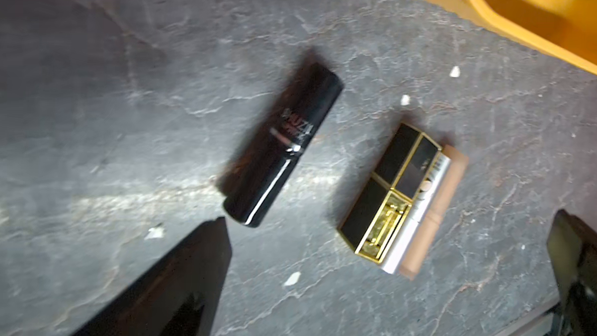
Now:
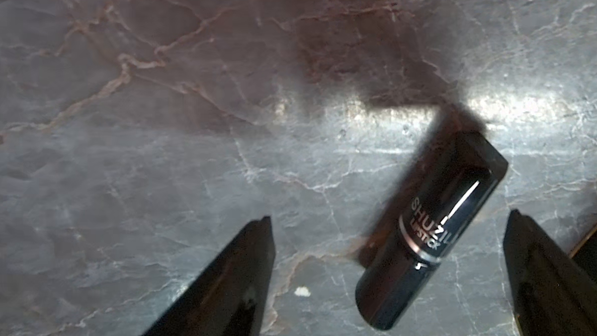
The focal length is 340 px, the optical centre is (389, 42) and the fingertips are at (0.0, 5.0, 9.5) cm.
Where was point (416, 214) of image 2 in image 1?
[286, 118]
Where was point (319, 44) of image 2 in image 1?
out of view
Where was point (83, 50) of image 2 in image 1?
out of view
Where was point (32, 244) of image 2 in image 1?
out of view
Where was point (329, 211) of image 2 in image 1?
[204, 136]
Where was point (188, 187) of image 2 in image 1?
[55, 108]
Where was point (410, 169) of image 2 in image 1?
[277, 99]
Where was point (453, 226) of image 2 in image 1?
[314, 120]
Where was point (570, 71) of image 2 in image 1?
[374, 37]
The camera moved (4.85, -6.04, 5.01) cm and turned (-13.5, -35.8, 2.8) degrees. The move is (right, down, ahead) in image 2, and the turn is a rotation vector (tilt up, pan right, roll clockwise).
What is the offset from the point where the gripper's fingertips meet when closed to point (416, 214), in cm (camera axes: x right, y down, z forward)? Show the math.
In image 1: (286, 118)
Lens distortion: small
Without the rotation = (286, 118) rotated by (13.5, 35.8, -2.8) degrees = (508, 34)
Disparity in y = 34 - 214 = -180 px
Pixels from centre = 34 - 42 = -8 px
Depth = (focal length × move down - pixels from centre × move ahead) / disparity = (340 × (-6.04) - (-8) × 5.01) / (-180) = (-2053.6 - (-40.08)) / (-180) = -2013.52 / (-180) = 11.2 cm
Right of the camera ≈ 0.9 cm
Down from the camera ≈ 5.3 cm
Offset = (right, down, depth) - fingertips = (0.9, 5.3, 11.2) - (0.0, 5.0, 9.5) = (0.9, 0.3, 1.7) cm
Between the fingers? maybe
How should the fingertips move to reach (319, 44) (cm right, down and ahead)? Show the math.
In image 1: out of view, so can't triangulate
Depth by eye ≈ 11.0 cm
Right of the camera = (x - centre x) × depth / focal length = (319 - 389) × 11.0 / 340 = -2.3 cm
Down from the camera = (y - centre y) × depth / focal length = (44 - 42) × 11.0 / 340 = 0.1 cm
Offset = (right, down, depth) - fingertips = (-2.3, 0.1, 11.0) - (0.0, 5.0, 9.5) = (-2.3, -4.9, 1.5) cm
Between the fingers? no
